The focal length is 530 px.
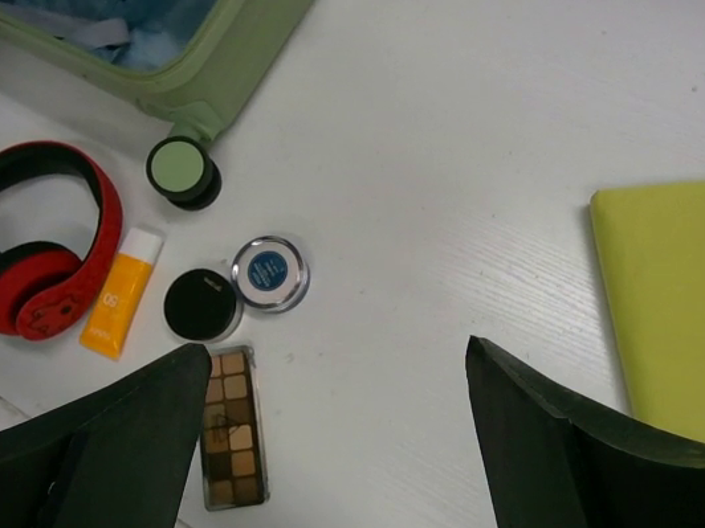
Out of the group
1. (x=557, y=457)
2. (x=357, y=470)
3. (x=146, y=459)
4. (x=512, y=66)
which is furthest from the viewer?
(x=512, y=66)

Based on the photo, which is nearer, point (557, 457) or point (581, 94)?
point (557, 457)

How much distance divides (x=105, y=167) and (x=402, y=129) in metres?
0.292

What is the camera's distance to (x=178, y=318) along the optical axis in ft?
1.430

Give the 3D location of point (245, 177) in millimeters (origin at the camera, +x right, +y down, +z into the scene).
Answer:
(-99, -80, 490)

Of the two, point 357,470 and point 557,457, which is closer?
point 557,457

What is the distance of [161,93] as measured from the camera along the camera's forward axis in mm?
410

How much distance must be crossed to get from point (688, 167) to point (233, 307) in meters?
0.395

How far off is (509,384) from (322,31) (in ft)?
1.590

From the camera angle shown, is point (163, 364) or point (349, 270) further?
point (349, 270)

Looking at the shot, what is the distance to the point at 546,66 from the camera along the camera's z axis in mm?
473

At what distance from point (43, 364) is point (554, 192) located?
0.480m

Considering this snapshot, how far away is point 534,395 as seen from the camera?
0.098 m

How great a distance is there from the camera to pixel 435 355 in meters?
0.424

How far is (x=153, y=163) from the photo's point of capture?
1.468ft

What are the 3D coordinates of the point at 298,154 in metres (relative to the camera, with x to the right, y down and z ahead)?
(-0.050, -0.101, 0.488)

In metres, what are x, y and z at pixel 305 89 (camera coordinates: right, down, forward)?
(-0.045, -0.166, 0.504)

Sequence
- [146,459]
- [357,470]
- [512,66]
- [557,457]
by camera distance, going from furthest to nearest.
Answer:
[512,66], [357,470], [146,459], [557,457]

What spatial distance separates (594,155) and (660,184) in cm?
6.1

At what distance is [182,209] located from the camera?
1.612 ft

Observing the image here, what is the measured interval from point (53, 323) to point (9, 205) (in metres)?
0.168

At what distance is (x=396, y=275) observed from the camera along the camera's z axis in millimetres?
446

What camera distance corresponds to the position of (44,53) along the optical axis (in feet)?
1.745
